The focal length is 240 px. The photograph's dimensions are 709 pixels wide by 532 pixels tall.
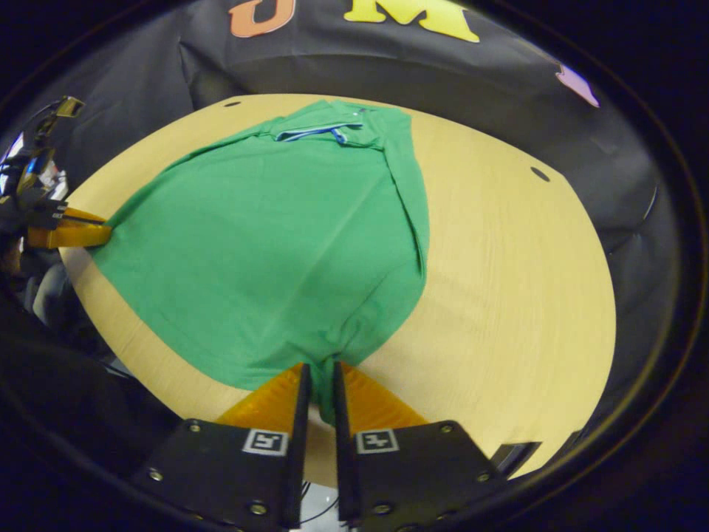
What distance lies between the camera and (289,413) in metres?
0.077

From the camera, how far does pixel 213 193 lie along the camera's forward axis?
20.9 centimetres

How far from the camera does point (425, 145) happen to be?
0.320 metres

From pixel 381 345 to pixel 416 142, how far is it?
34.2 cm

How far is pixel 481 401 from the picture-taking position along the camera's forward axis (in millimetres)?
124

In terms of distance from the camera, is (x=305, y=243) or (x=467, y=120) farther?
(x=467, y=120)

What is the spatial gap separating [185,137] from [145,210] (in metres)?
0.276

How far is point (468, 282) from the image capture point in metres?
0.179

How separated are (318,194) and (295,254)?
3.24 inches

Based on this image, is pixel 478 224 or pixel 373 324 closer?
pixel 373 324

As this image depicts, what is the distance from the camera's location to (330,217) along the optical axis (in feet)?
0.661

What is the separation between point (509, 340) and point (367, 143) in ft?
1.002

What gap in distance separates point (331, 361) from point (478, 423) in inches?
4.86

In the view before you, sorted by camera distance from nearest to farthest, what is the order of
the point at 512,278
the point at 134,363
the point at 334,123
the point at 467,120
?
the point at 134,363 → the point at 512,278 → the point at 334,123 → the point at 467,120

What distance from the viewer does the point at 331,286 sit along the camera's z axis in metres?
0.164

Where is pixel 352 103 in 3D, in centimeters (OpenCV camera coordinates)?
(1.5, -42.6, 42.8)

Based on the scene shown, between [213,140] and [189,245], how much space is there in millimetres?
275

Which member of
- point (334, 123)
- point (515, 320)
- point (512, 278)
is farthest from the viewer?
point (334, 123)

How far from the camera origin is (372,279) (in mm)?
170

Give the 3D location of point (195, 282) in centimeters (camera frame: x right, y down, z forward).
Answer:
(-12.1, 1.4, 15.2)

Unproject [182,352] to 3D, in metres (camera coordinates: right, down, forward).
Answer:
(-0.117, 0.069, 0.121)

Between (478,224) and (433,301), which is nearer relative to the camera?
(433,301)

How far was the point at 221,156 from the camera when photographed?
9.98 inches
